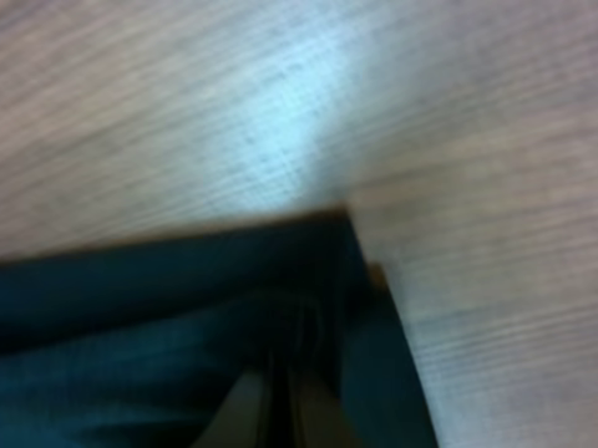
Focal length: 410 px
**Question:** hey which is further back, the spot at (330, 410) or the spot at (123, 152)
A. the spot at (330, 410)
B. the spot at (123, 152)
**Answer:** B

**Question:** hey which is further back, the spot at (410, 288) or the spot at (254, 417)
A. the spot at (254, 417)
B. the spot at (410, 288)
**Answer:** B

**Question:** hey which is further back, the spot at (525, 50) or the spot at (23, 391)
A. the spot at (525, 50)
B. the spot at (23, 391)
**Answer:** B

